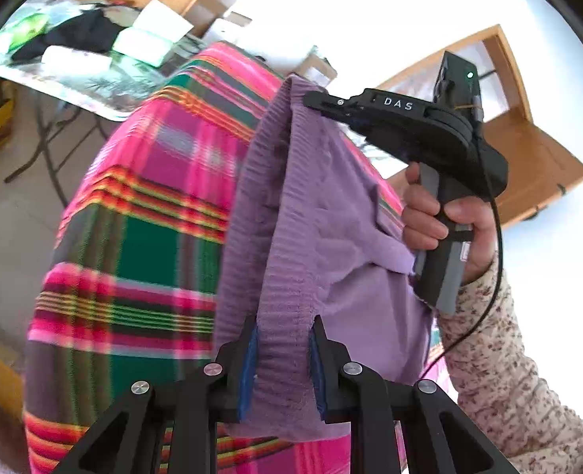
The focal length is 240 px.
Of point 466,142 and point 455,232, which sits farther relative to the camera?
point 455,232

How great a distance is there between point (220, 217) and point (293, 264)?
0.072 metres

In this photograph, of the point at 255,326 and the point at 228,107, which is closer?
the point at 255,326

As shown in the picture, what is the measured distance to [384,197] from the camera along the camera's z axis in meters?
0.641

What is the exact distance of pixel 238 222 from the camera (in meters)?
0.166

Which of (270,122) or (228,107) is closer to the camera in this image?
(270,122)

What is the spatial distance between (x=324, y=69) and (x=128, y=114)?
118.8 centimetres

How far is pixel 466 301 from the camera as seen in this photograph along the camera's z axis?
175 mm

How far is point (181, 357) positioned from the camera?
0.111m

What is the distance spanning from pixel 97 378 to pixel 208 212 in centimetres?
13.3

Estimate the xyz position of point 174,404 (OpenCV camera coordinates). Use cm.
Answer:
(-3.8, 5.3, 5.8)

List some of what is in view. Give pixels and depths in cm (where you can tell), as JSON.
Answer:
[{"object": "pink-and-green plaid bedspread", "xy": [136, 263], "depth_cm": 11.5}, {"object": "purple ribbed knit sweater", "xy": [318, 240]}]

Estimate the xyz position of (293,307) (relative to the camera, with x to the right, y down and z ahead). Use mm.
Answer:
(1, 38, 128)

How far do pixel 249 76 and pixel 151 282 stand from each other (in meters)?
0.382

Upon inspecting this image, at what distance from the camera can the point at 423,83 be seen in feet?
4.532

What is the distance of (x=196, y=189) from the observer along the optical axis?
0.171m

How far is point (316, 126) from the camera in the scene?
209 millimetres

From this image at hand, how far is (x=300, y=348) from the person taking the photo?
11.5cm
